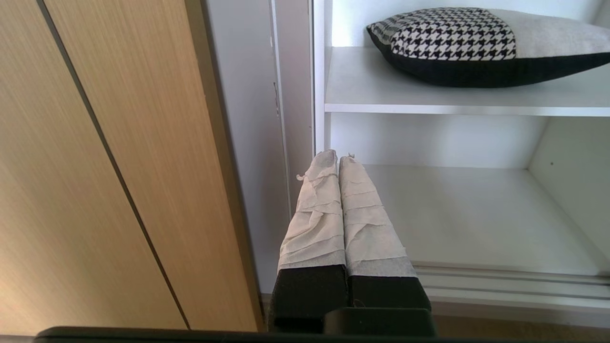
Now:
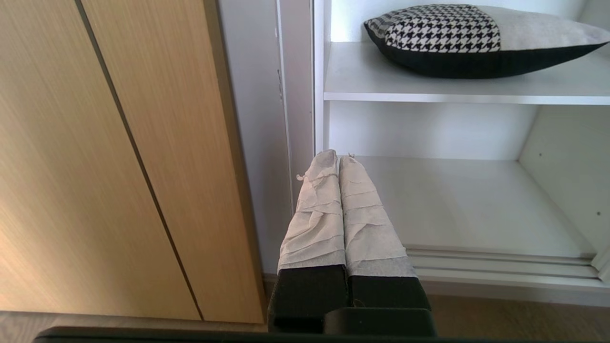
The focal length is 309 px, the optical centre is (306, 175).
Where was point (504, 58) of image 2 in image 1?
[520, 66]
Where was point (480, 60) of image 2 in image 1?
[494, 68]
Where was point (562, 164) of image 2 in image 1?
[577, 175]
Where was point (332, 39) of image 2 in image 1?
[333, 43]
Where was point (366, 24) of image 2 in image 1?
[369, 28]
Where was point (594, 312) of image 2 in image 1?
out of view
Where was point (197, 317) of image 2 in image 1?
hidden
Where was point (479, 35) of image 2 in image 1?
[493, 42]
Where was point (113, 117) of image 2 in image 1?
[91, 137]
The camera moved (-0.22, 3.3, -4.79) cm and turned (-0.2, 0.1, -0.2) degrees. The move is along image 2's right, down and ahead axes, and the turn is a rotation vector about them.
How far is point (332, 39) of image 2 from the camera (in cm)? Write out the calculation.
In image 1: (333, 43)
Lens distortion: small
With the camera's turn undone = (333, 43) rotated by (0.2, -0.1, 0.2) degrees = (333, 42)
Disparity in y = 42 - 39 = 3 px, too small to triangulate
Depth ≈ 98.4 cm
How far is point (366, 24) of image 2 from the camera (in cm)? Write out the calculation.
In image 1: (369, 28)
Lens distortion: small
With the camera's turn undone = (369, 28) rotated by (0.2, -0.1, 0.2) degrees = (369, 27)
Disparity in x = 369 - 366 = 3 px, too small to triangulate
Depth ≈ 78.8 cm
